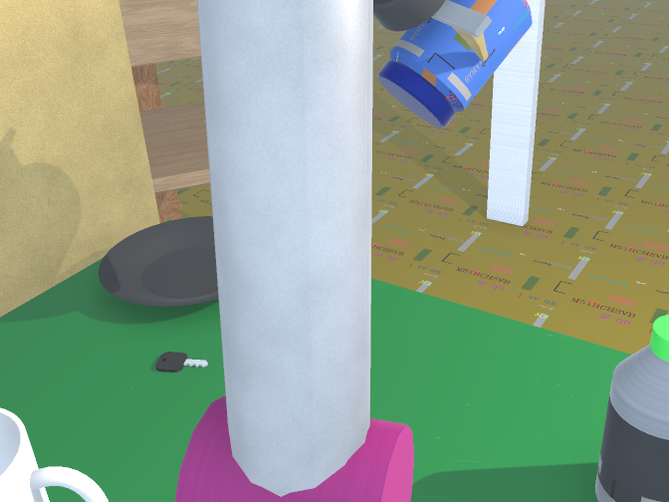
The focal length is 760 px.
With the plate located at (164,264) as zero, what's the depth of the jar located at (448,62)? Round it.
About -24 cm.

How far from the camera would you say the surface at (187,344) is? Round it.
It's about 66 cm away.

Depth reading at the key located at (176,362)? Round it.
The depth is 63 cm.

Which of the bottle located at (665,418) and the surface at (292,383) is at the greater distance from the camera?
The bottle located at (665,418) is further away.

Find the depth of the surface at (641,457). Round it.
Roughly 44 cm from the viewpoint.

